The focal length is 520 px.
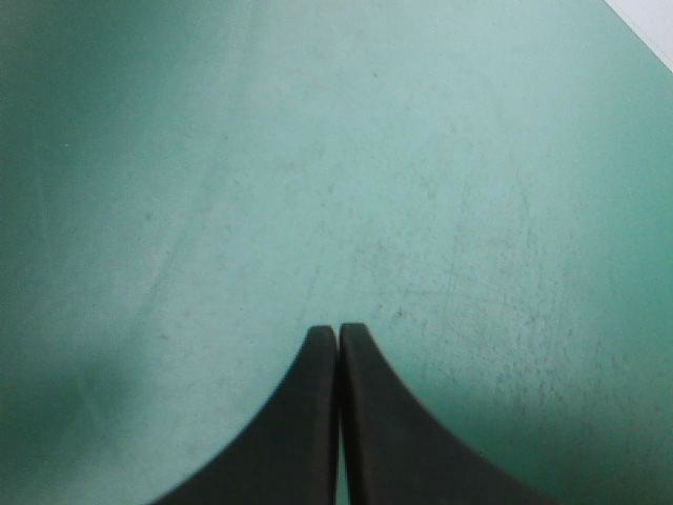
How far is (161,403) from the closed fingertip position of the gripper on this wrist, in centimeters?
10.1

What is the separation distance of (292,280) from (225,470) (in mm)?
162

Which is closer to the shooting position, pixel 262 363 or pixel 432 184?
pixel 262 363

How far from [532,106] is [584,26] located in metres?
0.122

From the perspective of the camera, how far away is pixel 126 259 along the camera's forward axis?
19.6 centimetres

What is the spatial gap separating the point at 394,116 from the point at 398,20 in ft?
0.203

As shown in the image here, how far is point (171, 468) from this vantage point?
7.35 inches

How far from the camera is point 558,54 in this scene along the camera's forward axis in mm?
392

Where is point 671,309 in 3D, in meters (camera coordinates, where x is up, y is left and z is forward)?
(-0.064, -0.258, 0.401)

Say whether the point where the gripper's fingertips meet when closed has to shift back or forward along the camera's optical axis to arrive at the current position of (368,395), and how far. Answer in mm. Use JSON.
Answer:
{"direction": "back", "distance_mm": 34}

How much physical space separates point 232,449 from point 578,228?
341 millimetres

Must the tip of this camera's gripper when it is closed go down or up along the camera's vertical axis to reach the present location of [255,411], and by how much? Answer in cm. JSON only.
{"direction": "down", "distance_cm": 4.2}

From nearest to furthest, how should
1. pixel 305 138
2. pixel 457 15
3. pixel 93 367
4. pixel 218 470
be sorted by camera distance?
pixel 218 470
pixel 93 367
pixel 305 138
pixel 457 15

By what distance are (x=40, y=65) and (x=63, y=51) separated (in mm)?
11

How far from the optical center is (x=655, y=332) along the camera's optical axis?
382 mm

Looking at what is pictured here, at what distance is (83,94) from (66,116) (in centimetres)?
1.1

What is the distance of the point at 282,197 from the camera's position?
0.769ft

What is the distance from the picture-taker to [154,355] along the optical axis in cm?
19.3

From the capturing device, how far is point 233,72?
237 millimetres

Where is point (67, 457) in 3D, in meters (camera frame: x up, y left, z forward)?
(-0.076, 0.087, 0.172)

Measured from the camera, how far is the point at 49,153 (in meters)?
0.190

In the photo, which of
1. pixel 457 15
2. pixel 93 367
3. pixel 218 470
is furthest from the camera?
pixel 457 15

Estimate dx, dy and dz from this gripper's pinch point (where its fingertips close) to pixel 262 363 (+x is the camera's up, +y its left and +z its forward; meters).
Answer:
(-0.024, 0.030, 0.093)

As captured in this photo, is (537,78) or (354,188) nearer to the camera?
(354,188)

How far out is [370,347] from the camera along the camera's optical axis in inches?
4.06

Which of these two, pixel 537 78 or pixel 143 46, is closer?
pixel 143 46

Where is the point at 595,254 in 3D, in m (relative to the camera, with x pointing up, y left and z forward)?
(-0.019, -0.182, 0.363)
